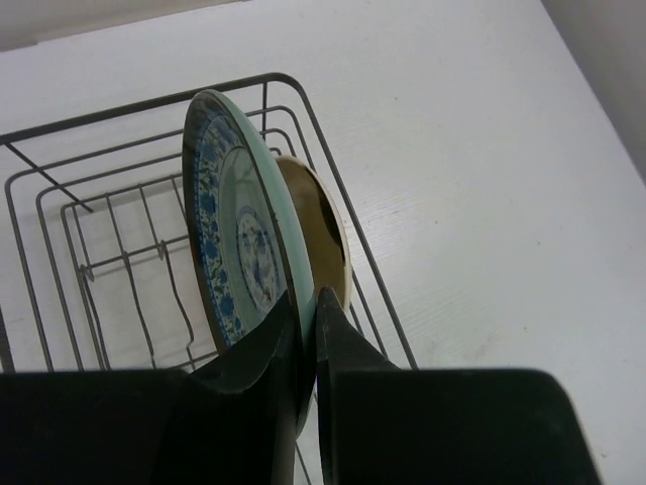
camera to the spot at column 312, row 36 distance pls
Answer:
46.6cm.
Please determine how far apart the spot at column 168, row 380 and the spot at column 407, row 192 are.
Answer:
42.4cm.
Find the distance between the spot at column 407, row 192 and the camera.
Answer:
43.9cm.
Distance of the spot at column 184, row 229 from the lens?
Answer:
38.9cm.
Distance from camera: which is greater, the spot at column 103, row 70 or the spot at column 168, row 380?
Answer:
The spot at column 103, row 70.
